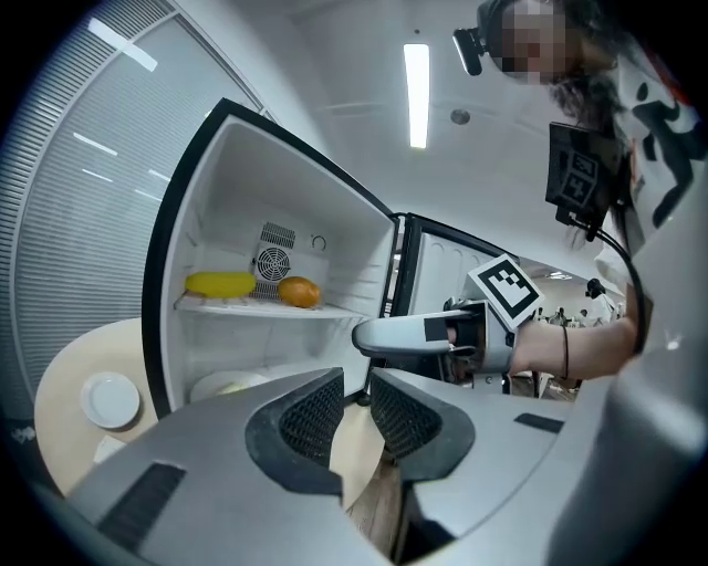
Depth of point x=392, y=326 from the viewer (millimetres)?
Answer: Approximately 133 millimetres.
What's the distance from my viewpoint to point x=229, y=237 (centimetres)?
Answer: Approximately 30.2 centimetres.
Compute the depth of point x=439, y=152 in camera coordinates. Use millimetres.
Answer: Approximately 2111 millimetres.
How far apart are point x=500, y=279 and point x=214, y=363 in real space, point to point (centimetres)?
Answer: Approximately 50.4 centimetres.
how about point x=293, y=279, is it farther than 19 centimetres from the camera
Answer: Yes.
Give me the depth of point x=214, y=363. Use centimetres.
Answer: Approximately 27.9 centimetres.
